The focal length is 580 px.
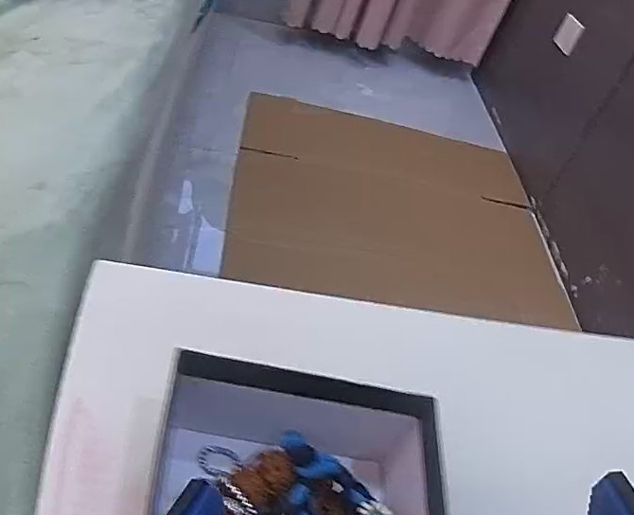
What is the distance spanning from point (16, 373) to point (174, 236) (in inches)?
28.84

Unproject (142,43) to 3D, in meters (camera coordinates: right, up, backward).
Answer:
(-0.174, 0.209, -0.523)

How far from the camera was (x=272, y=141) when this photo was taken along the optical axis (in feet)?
4.043

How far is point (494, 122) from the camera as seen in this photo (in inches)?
62.08

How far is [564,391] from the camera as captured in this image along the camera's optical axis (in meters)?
0.324

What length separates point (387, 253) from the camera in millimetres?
1070

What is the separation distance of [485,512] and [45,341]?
23.6 cm

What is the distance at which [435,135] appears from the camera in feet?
4.692

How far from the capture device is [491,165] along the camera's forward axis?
1.399 m

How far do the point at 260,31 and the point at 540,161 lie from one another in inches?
34.65

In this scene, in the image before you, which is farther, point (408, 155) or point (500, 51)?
point (500, 51)

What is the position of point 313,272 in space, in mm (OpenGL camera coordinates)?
(-6, -25, -989)

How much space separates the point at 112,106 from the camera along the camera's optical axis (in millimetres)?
435

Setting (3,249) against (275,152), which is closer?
(3,249)

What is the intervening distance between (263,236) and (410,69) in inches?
36.31

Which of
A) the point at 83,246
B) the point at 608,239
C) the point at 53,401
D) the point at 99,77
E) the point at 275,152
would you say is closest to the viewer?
the point at 53,401

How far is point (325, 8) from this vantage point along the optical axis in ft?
5.019

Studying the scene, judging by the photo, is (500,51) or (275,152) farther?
(500,51)

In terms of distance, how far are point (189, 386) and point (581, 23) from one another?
52.43 inches

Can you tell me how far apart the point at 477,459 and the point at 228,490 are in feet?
0.457

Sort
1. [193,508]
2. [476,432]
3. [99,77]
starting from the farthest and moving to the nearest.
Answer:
[99,77], [476,432], [193,508]

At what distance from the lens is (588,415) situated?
0.314 m

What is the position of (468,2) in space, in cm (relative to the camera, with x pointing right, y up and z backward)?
(40.7, 74.4, -152.3)
